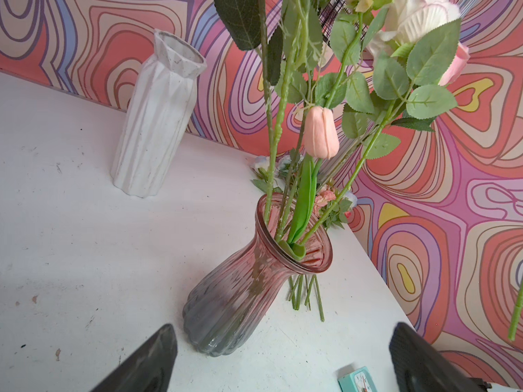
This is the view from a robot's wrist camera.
Operator: If the white vase slid sideways at a constant speed, which way, left or right, would get it out of the photo sooner?
Robot: left
Operator: Which side of the gripper, left or right, faces away from the white vase in the camera image?
Robot: right
